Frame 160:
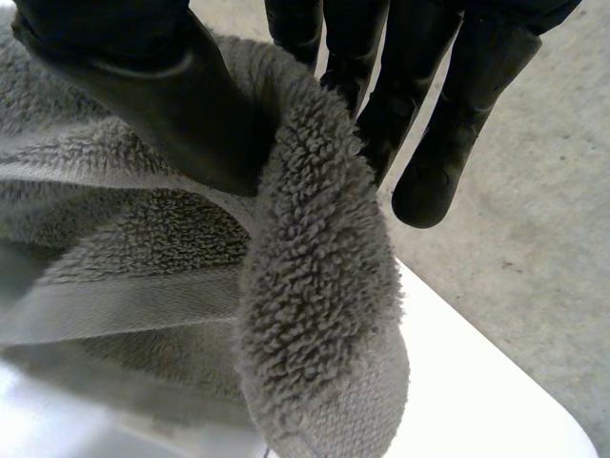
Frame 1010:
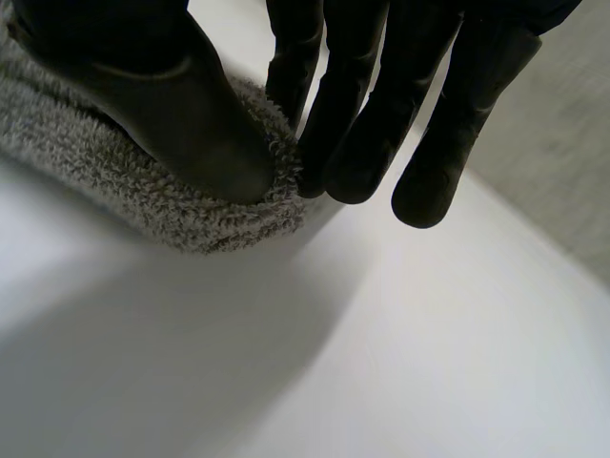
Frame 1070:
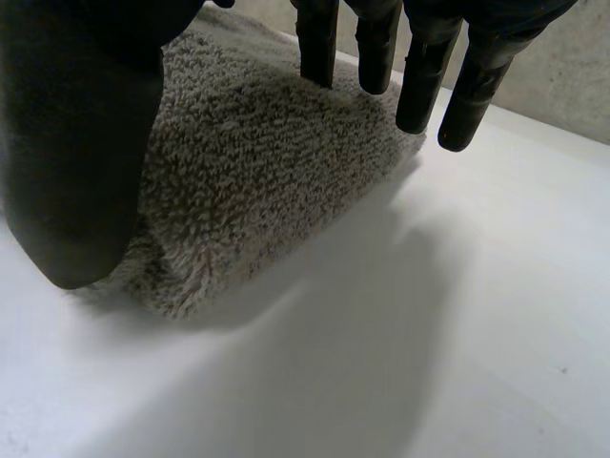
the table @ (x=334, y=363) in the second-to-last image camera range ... 173 millimetres.
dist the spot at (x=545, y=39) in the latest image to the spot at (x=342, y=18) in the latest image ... 336 millimetres.
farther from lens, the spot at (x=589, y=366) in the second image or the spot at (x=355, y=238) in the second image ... The spot at (x=589, y=366) in the second image.
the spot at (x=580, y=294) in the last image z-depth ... 195 millimetres.
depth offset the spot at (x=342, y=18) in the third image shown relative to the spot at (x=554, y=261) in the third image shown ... 470 millimetres.
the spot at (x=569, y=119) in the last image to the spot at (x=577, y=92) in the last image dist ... 37 millimetres.
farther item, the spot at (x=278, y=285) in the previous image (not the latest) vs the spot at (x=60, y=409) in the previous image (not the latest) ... The spot at (x=278, y=285) in the previous image (not the latest).
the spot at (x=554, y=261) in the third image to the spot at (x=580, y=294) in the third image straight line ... 25 millimetres.
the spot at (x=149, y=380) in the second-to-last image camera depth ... 123 millimetres.
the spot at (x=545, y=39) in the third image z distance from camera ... 515 millimetres.
